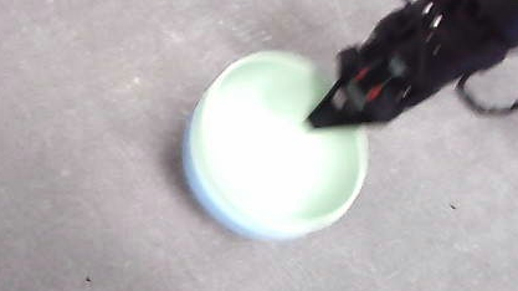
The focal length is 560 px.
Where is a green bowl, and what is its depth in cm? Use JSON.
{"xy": [273, 177], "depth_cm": 47.4}
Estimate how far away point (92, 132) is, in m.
0.543
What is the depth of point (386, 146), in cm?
57.5
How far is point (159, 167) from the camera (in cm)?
53.2
